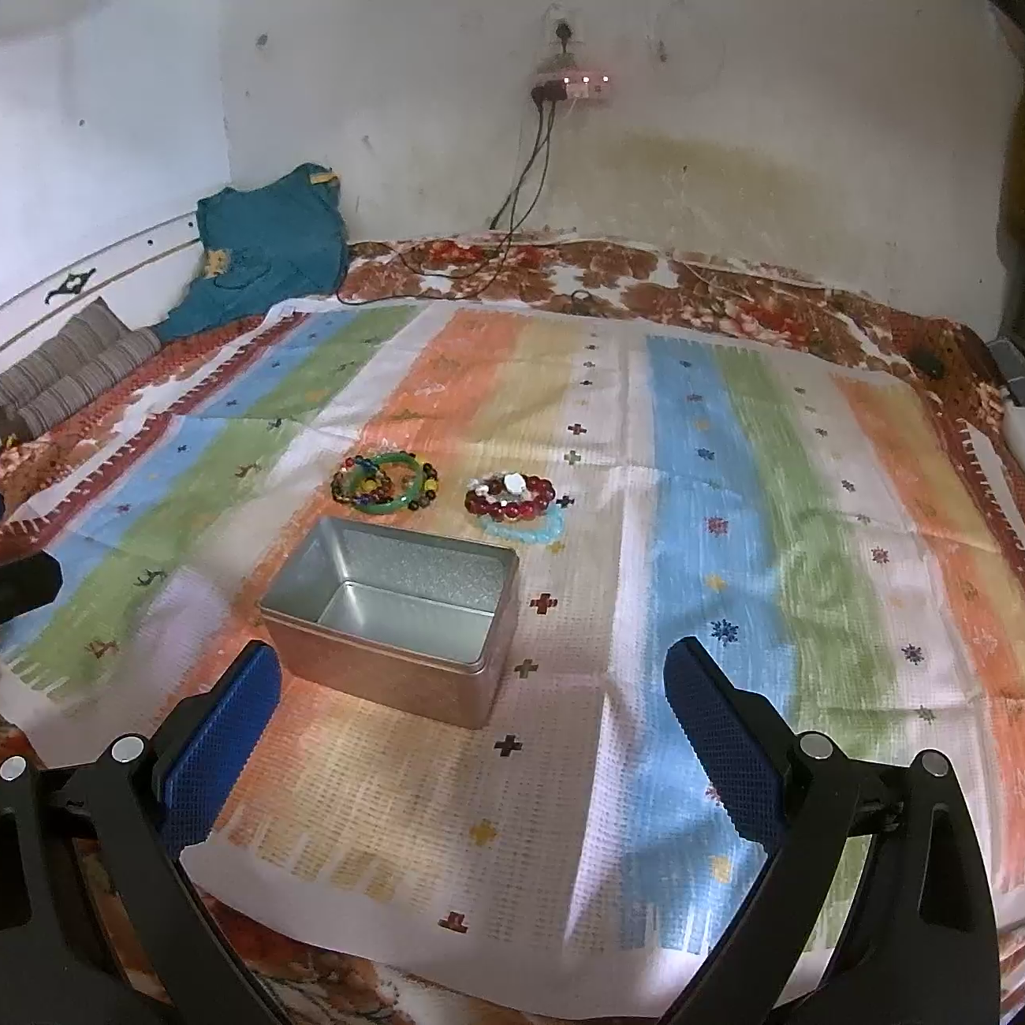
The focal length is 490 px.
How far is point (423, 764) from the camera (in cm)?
25.3
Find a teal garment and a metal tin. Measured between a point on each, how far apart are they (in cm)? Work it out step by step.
Teal garment: pixel (282, 232), depth: about 95.5 cm
Metal tin: pixel (392, 617), depth: about 33.5 cm
Offset across the image: about 86.0 cm
Depth offset = 95.5 - 33.5 = 62.0 cm
Distance = sqrt(offset across the image^2 + depth offset^2) = sqrt(86.0^2 + 62.0^2) = 106.0 cm
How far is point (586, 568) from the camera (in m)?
0.366
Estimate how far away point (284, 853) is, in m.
0.197
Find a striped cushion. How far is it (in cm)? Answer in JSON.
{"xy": [94, 329], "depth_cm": 70.7}
